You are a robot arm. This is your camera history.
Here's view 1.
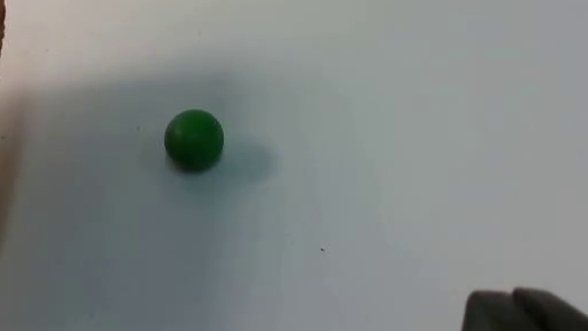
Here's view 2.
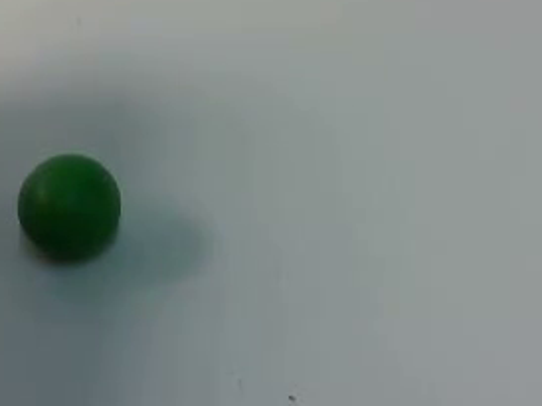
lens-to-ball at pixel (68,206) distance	20 inches
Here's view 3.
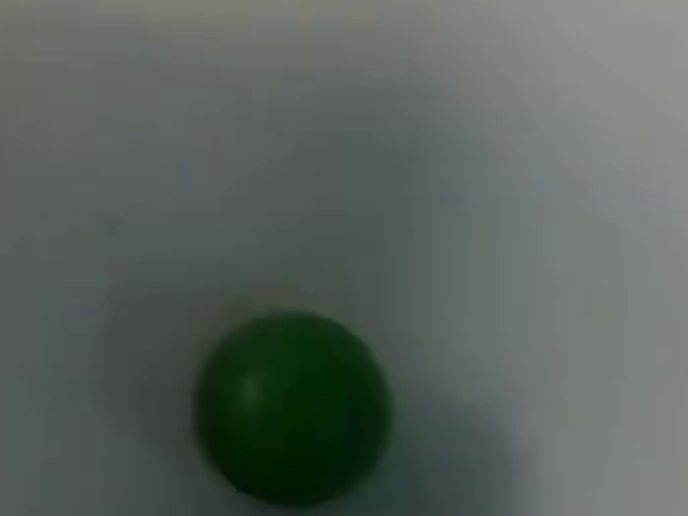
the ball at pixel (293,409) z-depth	10 inches
